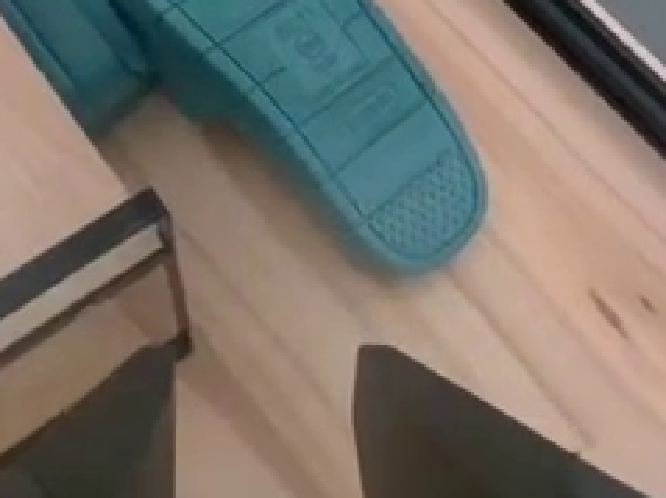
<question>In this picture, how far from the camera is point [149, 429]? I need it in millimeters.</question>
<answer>80</answer>
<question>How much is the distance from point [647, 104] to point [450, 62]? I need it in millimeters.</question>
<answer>104</answer>
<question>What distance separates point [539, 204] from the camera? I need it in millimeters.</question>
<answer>485</answer>
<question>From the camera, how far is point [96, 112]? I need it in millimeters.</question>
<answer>443</answer>
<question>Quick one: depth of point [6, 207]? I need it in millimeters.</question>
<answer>297</answer>
